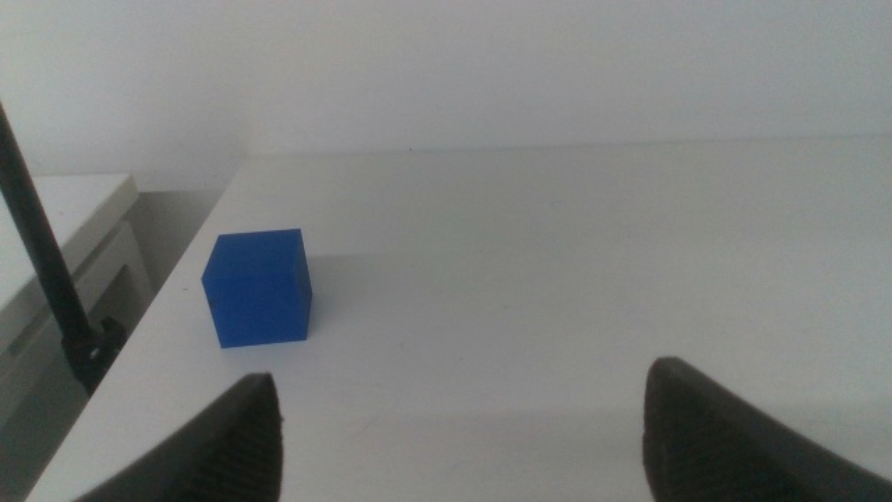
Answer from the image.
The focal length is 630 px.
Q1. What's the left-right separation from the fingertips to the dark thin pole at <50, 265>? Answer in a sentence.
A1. Seen from the wrist camera, the dark thin pole at <50, 265> is offset from the fingertips by 28.7 centimetres to the left.

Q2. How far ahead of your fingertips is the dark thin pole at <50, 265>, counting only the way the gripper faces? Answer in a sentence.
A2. Looking down the gripper's axis, the fingertips are behind the dark thin pole at <50, 265> by 32.3 centimetres.

